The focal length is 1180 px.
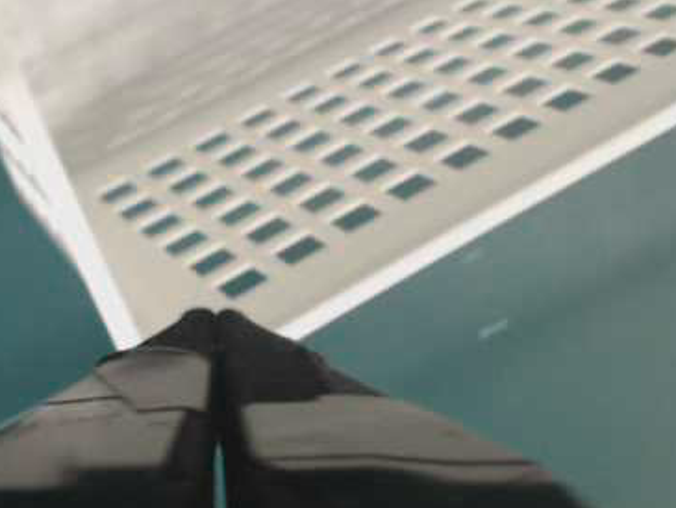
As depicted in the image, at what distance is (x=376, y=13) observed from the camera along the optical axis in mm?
385

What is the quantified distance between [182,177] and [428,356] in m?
0.134

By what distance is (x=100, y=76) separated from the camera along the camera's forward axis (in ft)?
1.134

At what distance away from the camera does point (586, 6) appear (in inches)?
13.72

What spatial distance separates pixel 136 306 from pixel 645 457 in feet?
0.939

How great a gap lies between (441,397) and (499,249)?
58 millimetres

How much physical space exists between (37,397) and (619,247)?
8.92 inches

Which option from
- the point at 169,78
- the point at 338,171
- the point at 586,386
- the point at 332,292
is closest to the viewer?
the point at 332,292

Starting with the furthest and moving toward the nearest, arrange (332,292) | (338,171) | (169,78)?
1. (169,78)
2. (338,171)
3. (332,292)

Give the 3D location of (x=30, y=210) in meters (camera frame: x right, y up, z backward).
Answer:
(-0.091, 0.013, -0.342)

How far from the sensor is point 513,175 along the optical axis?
27.7 centimetres

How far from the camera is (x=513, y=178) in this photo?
275mm

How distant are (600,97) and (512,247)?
0.460 feet

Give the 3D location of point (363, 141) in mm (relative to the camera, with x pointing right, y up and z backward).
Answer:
(7, 30, -314)

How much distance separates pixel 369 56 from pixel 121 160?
8.3cm

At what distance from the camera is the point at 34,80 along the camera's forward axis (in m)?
0.336

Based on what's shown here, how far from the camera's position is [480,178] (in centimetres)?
27.9

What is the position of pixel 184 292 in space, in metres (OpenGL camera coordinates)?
(-0.036, -0.009, -0.273)

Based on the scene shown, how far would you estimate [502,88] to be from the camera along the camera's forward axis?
0.318 meters

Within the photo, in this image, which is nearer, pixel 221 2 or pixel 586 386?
pixel 221 2

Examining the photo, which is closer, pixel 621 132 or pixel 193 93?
pixel 621 132

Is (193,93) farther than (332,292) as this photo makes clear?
Yes

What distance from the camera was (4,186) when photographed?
340 millimetres
